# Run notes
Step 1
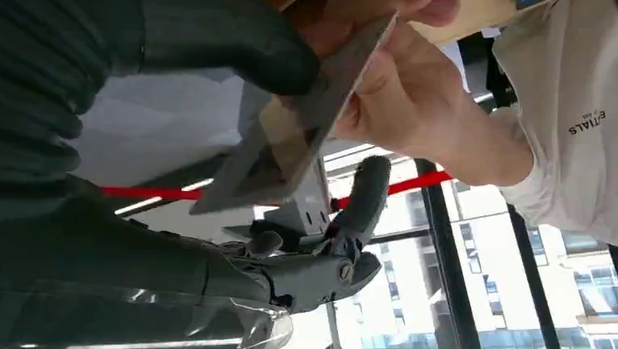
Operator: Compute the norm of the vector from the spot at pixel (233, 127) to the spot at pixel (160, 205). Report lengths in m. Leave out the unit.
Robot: 1.67
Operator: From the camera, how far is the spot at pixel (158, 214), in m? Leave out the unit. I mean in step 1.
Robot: 4.06
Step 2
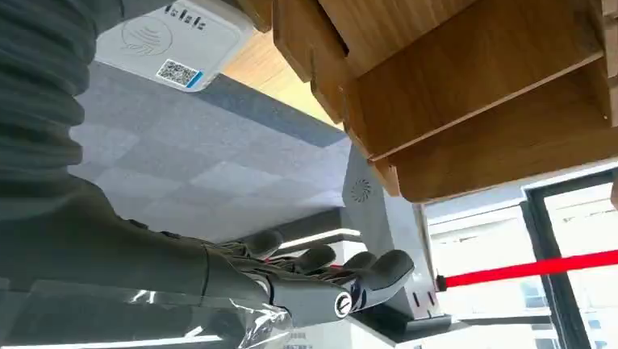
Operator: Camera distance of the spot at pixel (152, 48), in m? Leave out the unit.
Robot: 0.22
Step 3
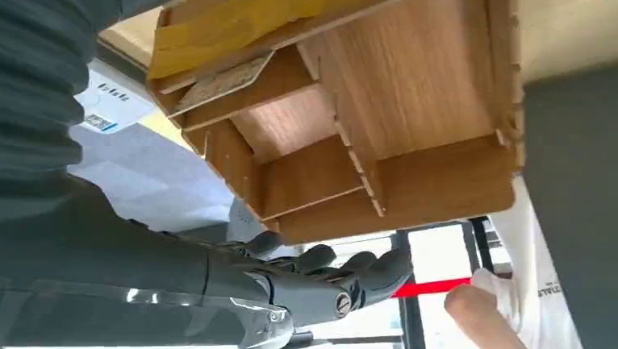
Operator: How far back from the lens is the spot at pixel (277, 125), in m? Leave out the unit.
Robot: 0.28
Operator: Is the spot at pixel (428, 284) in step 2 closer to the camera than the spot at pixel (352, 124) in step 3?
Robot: nope
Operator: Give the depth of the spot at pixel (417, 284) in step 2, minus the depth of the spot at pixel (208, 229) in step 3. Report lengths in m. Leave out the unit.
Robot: -2.48
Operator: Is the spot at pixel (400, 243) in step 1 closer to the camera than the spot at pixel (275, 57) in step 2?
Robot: nope
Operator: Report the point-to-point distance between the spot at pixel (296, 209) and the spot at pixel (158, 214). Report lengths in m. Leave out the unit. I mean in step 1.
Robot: 3.26
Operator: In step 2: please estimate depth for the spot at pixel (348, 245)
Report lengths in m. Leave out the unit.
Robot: 3.56
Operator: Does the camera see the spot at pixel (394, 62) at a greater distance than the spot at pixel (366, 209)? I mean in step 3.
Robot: nope
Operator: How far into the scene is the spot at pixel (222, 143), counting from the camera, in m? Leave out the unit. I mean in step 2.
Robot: 2.06
